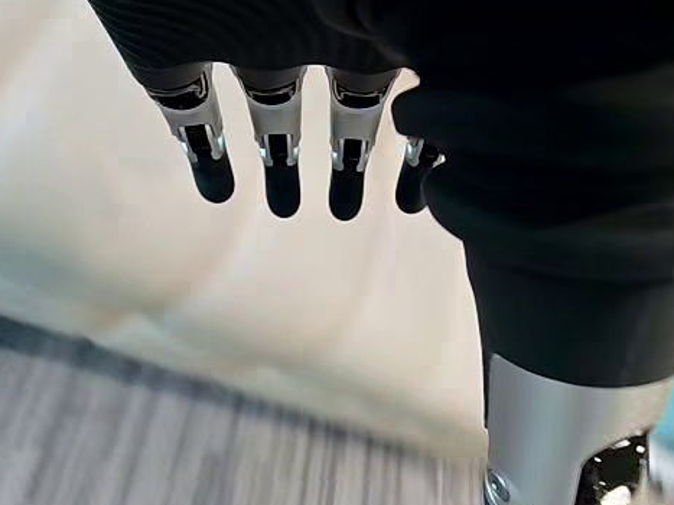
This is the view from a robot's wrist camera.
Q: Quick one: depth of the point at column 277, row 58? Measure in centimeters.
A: I'd say 9.6 centimetres.
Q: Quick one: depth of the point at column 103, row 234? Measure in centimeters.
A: I'd say 36.7 centimetres.
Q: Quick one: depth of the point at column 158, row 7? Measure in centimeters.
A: I'd say 8.5 centimetres.
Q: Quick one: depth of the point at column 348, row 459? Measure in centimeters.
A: I'd say 94.7 centimetres.
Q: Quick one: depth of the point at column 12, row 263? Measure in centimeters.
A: I'd say 37.7 centimetres.
